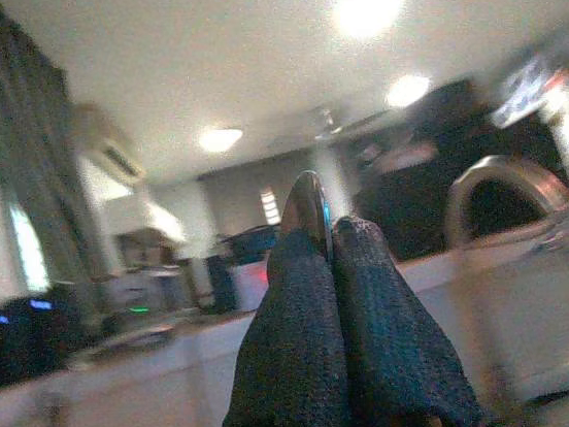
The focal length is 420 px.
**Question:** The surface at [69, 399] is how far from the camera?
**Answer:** ~47.0 cm.

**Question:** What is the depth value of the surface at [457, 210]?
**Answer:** ~47.2 cm.

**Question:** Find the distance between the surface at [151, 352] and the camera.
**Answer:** ~48.4 cm.

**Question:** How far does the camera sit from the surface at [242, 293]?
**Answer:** ~56.8 cm.

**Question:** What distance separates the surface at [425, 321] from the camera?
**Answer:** ~6.7 cm.

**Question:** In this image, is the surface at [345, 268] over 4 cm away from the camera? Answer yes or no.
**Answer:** Yes.

